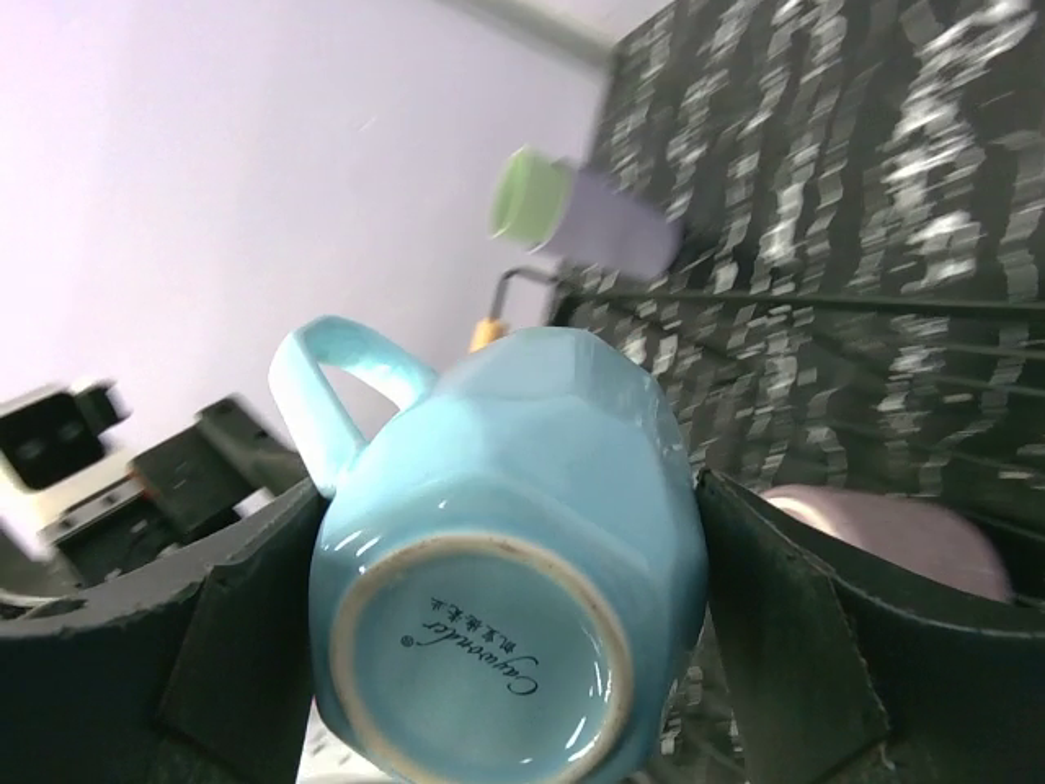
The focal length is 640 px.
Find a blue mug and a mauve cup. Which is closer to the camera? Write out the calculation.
Blue mug: pixel (510, 587), depth ≈ 9.3 cm
Mauve cup: pixel (564, 211), depth ≈ 54.1 cm
Compare the depths: 9.3 < 54.1
Answer: blue mug
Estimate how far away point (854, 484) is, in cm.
37.6
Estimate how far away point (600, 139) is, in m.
0.814
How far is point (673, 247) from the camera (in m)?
0.601
